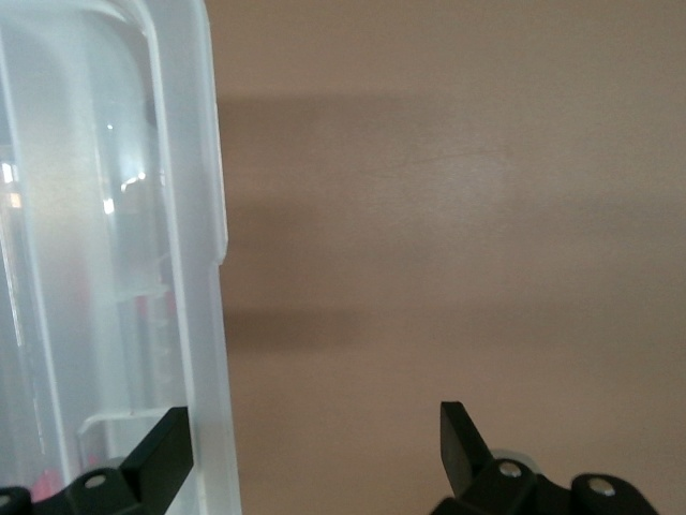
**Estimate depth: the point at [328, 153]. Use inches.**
12.0 inches.

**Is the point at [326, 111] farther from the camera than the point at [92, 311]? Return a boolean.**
True

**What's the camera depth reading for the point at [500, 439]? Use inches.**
13.6 inches.

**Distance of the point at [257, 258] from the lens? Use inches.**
12.4 inches.

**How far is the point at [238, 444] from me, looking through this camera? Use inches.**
13.1 inches.

